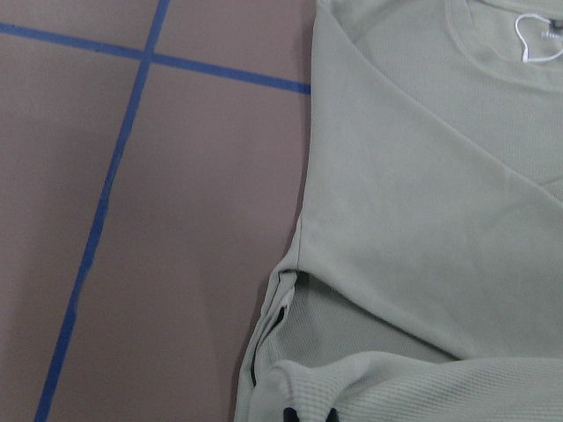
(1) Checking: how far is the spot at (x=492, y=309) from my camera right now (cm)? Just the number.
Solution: 34.1
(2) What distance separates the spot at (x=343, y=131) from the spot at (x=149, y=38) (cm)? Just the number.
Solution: 20.3
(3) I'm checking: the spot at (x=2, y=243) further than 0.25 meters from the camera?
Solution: Yes
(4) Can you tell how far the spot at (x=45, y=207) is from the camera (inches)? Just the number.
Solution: 14.0
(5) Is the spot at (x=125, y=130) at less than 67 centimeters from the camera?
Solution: Yes
